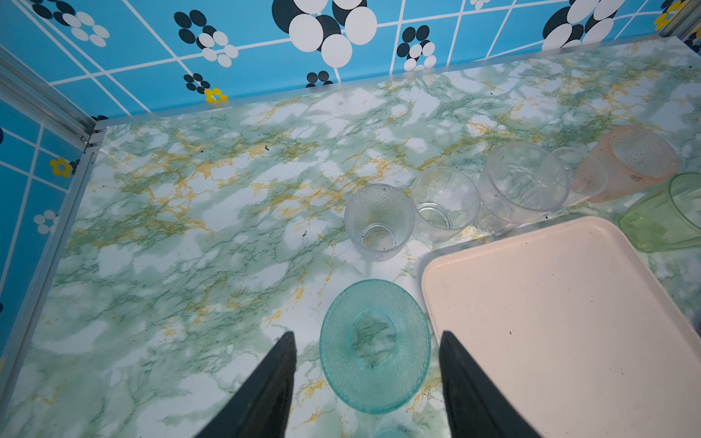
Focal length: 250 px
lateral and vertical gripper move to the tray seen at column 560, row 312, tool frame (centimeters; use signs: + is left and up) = -22.6, -14.5
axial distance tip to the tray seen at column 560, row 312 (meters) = 0.135
